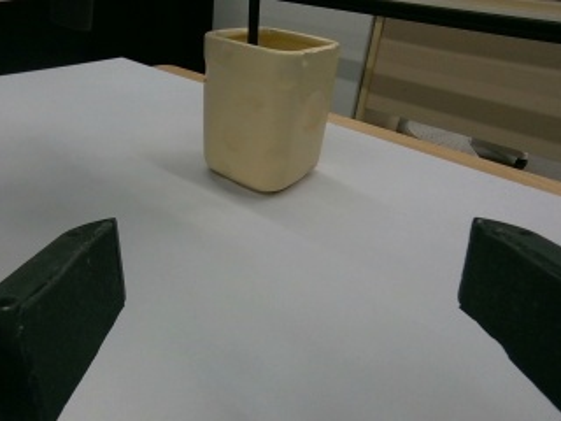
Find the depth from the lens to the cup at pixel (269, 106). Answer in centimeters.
25.9 cm
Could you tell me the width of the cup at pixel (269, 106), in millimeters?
95 mm
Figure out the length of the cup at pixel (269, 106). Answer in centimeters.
13.9 cm
